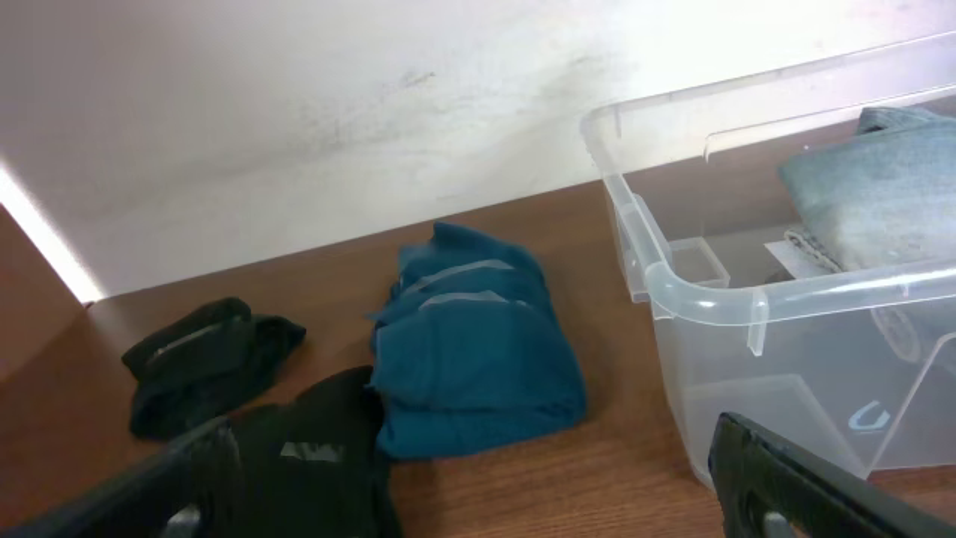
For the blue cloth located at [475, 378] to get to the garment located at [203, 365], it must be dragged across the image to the left.
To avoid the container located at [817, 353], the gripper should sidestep left.
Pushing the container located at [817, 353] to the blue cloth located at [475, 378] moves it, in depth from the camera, farther
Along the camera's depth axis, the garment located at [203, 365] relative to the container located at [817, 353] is farther.
